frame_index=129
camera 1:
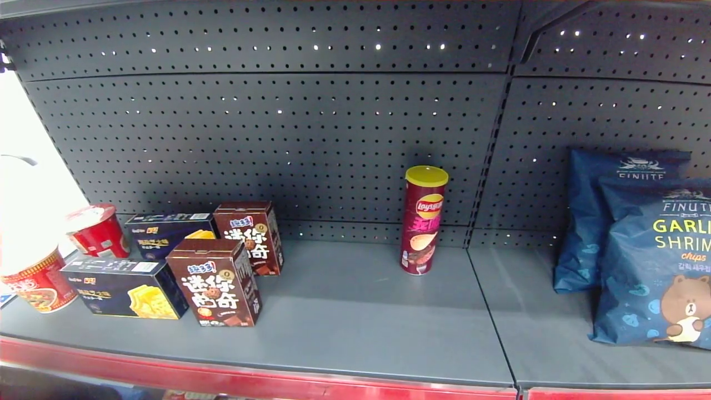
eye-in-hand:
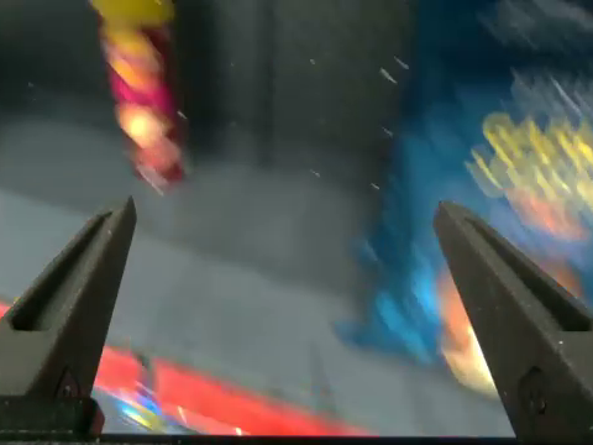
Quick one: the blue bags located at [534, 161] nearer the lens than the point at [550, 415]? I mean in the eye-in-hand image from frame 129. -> No
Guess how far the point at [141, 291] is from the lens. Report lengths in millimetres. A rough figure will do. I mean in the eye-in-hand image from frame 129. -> Maybe 367 mm.
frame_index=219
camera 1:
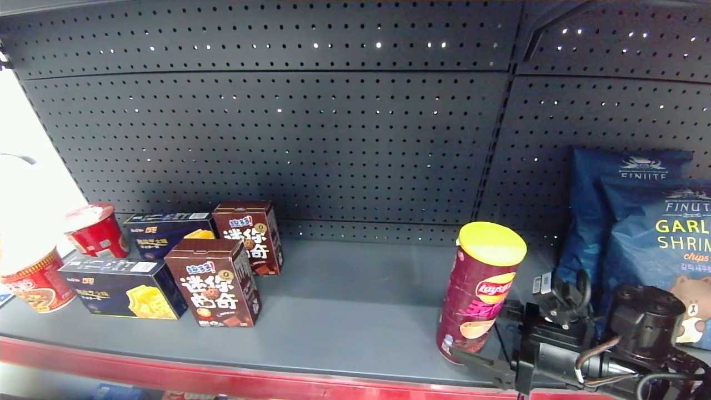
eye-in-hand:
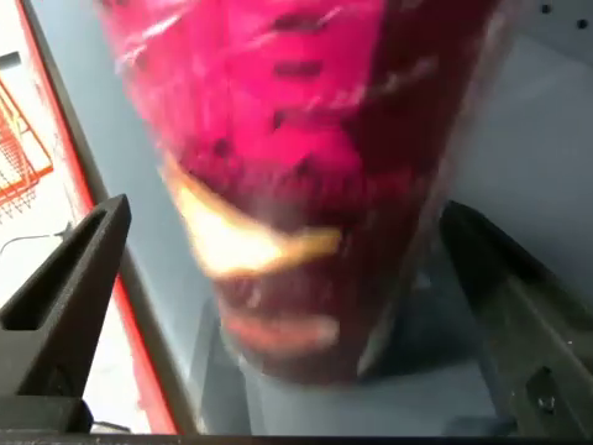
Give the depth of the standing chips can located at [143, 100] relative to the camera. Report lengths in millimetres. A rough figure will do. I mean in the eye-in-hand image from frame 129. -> 425 mm from the camera.
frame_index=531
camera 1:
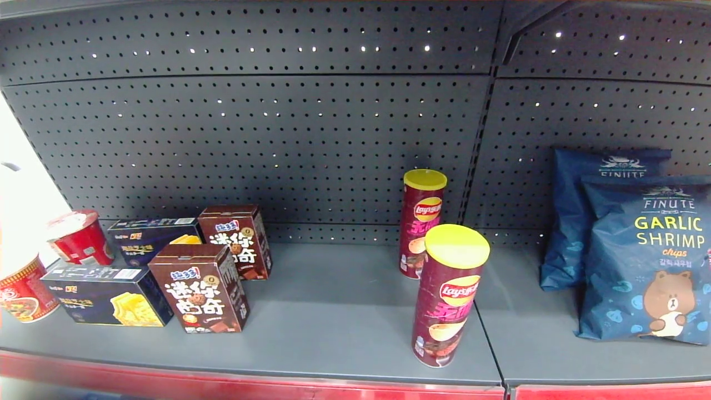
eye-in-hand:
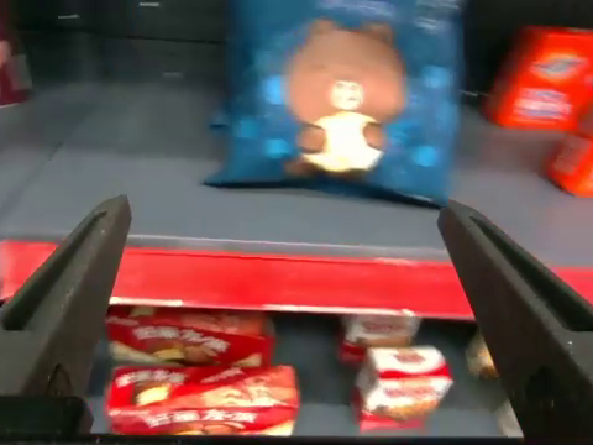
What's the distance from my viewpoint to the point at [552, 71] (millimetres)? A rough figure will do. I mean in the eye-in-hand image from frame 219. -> Somewhere near 281 mm.
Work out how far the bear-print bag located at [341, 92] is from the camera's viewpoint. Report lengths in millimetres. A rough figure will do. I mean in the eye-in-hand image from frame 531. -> 288 mm or so.
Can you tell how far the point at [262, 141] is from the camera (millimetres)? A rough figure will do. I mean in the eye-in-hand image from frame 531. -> 293 mm from the camera.
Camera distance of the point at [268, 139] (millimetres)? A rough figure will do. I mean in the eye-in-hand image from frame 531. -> Its depth is about 292 mm.
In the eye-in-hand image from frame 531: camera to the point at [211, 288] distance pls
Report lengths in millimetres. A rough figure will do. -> That's 277 mm.
